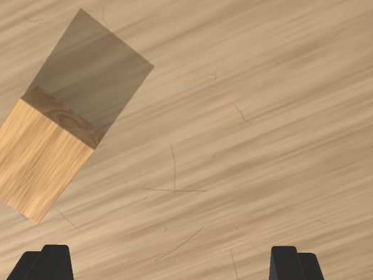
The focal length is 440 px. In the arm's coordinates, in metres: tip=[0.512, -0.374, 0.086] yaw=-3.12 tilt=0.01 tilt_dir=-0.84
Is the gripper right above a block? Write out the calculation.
Block: pixel (36, 154)
Where the gripper would land: (191, 134)
Offset right in the picture ≈ -0.083 m
Offset up in the picture ≈ -0.001 m
Picture right, in the arm's axes = (cos(yaw), sin(yaw)) = (cos(-3.12), sin(-3.12)) = (-1.000, -0.022)
Picture up, in the arm's axes = (-sin(yaw), cos(yaw)) = (0.022, -1.000)
Move = offset right · picture right + offset up · picture up = -0.083 · (-1.000, -0.022) + (-0.001) · (0.022, -1.000) = (0.083, 0.003) m
New position = tip + move = (0.512, -0.374) + (0.083, 0.003) = (0.595, -0.371) m
Length of the move = √(0.083² + 0.003²) = 0.083 m
Lined up (within 0.02 m)? 0.083 ≥ 0.02, so no
